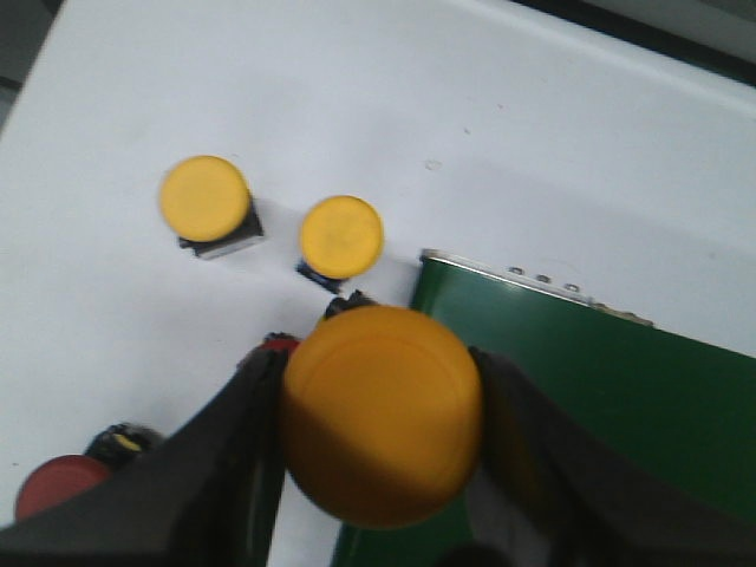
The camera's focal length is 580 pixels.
Measure the yellow button at <206, 195> to the red button at <69, 475>, straight line.
4.9 inches
Could you tell me the width of the yellow button at <206, 195>?
1.4 inches
depth from camera for the yellow button at <206, 195>
9.9 inches
